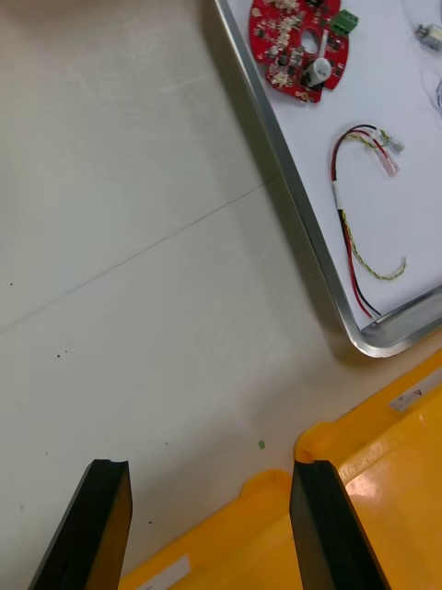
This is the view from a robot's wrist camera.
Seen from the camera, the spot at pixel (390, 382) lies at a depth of 33.6 cm.
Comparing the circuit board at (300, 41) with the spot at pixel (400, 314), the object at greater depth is the spot at pixel (400, 314).
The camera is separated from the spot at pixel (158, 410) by 28.6 cm.
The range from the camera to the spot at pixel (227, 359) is 29.5 cm.
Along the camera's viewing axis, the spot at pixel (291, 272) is 30.6 cm out.
